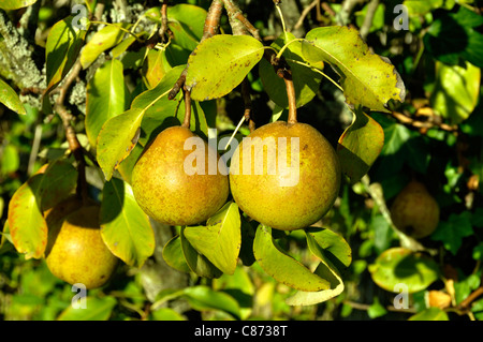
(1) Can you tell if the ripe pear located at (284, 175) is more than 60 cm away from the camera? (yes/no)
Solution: No.
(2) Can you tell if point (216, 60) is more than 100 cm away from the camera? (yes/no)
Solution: No.
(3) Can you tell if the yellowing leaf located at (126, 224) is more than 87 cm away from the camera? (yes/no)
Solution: No.
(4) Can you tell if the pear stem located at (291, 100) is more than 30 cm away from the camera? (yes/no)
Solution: Yes.
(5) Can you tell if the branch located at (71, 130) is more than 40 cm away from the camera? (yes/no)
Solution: Yes.
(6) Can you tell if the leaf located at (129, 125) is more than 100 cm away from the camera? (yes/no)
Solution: No.
